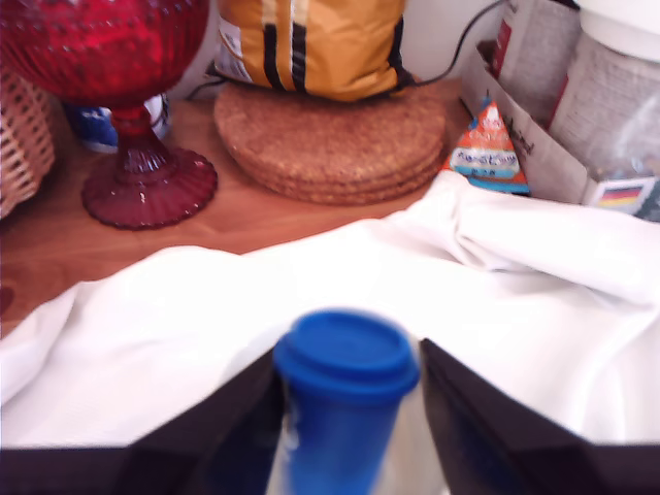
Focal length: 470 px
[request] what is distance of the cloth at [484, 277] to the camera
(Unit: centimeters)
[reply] ~28.2 cm.
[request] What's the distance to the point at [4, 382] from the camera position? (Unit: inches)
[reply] ~7.9 in.
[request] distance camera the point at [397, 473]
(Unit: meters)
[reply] ~0.205 m.
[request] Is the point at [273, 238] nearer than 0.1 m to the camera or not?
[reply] Nope.
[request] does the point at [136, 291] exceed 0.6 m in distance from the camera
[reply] Nope.
